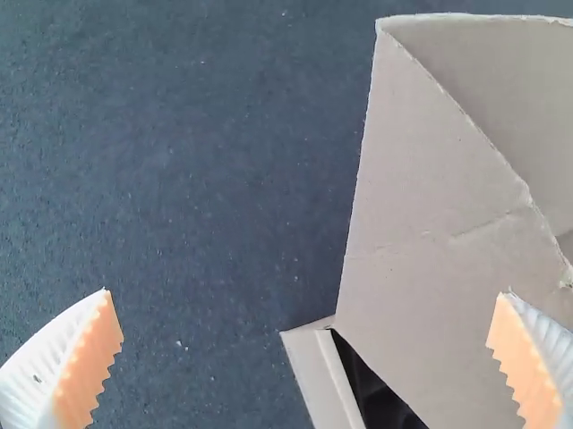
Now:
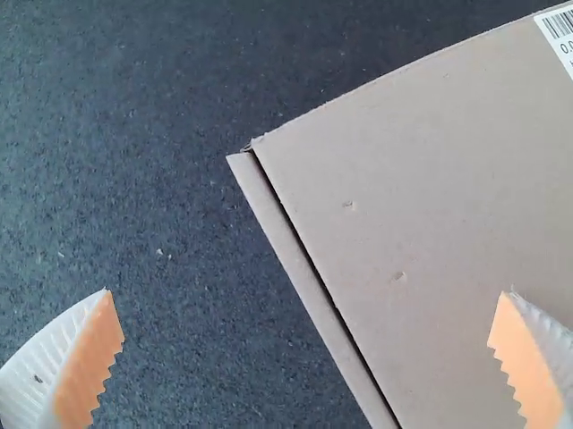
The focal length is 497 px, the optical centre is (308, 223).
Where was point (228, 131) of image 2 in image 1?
[252, 260]
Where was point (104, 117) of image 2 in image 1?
[142, 211]
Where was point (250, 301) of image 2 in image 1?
[247, 394]
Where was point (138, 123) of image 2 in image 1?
[174, 229]
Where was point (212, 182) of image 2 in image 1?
[232, 298]
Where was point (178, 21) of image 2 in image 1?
[223, 145]
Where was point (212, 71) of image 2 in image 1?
[246, 204]
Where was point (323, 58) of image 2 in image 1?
[334, 220]
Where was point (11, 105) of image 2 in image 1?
[42, 156]
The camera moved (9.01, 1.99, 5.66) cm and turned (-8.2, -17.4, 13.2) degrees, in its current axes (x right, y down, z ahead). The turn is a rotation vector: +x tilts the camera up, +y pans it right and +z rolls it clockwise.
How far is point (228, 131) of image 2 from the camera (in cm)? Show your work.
In image 1: (252, 260)
Lens distortion: small
Without the rotation = (252, 260) rotated by (8.2, 17.4, -13.2) degrees = (405, 183)
Shift in x = 405 − 228 = 177 px
Pixels from centre = 405 − 308 = 97 px
Depth = (focal length × move right − pixels from centre × move ahead) ÷ shift = (497 × 9.01 − 97 × 5.66) ÷ 177 = (4477.97 − 549.02) ÷ 177 = 3928.95 ÷ 177 = 22.2 cm
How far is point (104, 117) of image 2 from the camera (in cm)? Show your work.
In image 1: (142, 211)
Lens distortion: too large to triangulate
Depth by eye ≈ 22.8 cm
